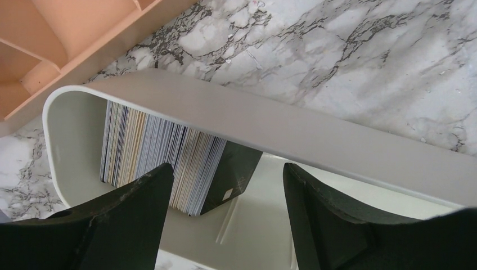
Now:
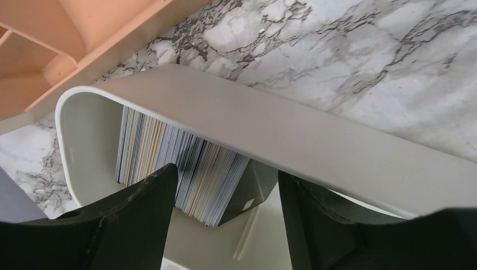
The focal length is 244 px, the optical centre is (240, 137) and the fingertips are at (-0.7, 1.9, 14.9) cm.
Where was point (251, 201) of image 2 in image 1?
[230, 191]
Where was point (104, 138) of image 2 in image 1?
[89, 138]
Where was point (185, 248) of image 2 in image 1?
[170, 235]
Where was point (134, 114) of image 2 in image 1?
[118, 110]
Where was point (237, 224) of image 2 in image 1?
[218, 213]
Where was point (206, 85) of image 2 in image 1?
[184, 84]
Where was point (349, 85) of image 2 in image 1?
[308, 80]
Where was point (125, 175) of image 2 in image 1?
[109, 174]
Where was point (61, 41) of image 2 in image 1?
[44, 49]
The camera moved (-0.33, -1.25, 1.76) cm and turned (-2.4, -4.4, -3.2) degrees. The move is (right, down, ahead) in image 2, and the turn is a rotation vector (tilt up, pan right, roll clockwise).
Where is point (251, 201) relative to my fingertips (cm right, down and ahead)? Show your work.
In image 1: (230, 191)
Lens distortion: small
Without the rotation = (230, 191) rotated by (2.4, 4.4, 3.2) degrees = (246, 180)
Disparity in y = 180 - 201 = -21 px
Pixels from centre = 180 - 137 = 43 px
Depth = (focal length * move down - pixels from centre * move ahead) / disparity = (244 * (-1.25) - 43 * 1.76) / (-21) = (-305 - 75.68) / (-21) = -380.68 / (-21) = 18.1 cm
Right of the camera = (x - centre x) * depth / focal length = (251 - 240) * 18.1 / 244 = 0.8 cm
Down from the camera = (y - centre y) * depth / focal length = (201 - 137) * 18.1 / 244 = 4.7 cm
Offset = (right, down, depth) - fingertips = (0.8, 4.7, 18.1) - (-0.7, 1.9, 14.9) = (1.5, 2.8, 3.2) cm
Would the fingertips close on that exact spot? no
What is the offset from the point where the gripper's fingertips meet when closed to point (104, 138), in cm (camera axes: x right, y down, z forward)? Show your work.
In image 1: (89, 138)
Lens distortion: small
Without the rotation = (89, 138) rotated by (2.4, 4.4, 3.2) degrees = (114, 120)
Disparity in y = 120 - 138 = -18 px
Pixels from centre = 120 - 137 = -17 px
Depth = (focal length * move down - pixels from centre * move ahead) / disparity = (244 * (-1.25) - (-17) * 1.76) / (-18) = (-305 - (-29.92)) / (-18) = -275.08 / (-18) = 15.3 cm
Right of the camera = (x - centre x) * depth / focal length = (104 - 240) * 15.3 / 244 = -8.5 cm
Down from the camera = (y - centre y) * depth / focal length = (138 - 137) * 15.3 / 244 = 0.1 cm
Offset = (right, down, depth) - fingertips = (-8.5, 0.1, 15.3) - (-0.7, 1.9, 14.9) = (-7.8, -1.8, 0.4) cm
Would the fingertips close on that exact spot? no
